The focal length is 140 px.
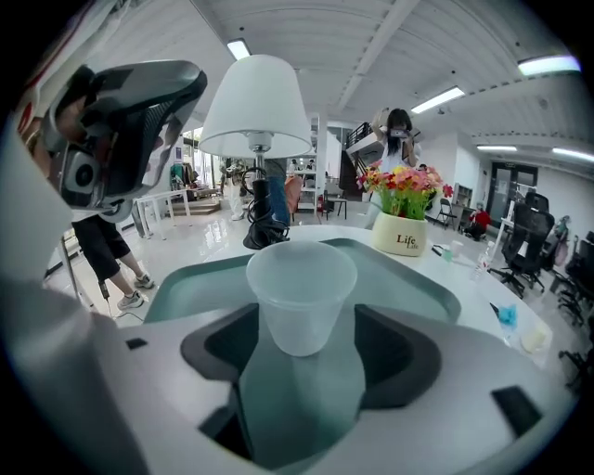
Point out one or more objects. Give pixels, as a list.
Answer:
- clear plastic cup [302, 292]

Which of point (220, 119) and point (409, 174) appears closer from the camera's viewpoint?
point (220, 119)

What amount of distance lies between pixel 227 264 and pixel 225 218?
11.553 feet

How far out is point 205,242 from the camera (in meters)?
2.037

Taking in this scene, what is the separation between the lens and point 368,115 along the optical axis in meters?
3.035

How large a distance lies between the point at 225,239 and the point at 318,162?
3.049 m

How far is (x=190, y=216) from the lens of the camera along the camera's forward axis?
134.77 inches

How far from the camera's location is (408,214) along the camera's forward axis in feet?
0.847

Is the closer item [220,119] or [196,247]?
[220,119]

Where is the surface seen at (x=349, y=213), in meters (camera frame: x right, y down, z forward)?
(1.348, -0.655, 3.785)

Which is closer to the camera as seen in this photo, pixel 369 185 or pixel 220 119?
pixel 220 119

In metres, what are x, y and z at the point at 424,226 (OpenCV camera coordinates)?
(0.260, -0.022, 0.240)

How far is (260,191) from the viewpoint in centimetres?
26.2

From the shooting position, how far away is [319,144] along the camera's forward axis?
337.3 cm

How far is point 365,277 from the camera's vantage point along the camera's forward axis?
0.216 meters

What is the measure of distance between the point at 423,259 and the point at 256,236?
1.242ft

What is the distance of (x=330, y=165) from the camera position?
5694 millimetres

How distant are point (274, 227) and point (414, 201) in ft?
0.971
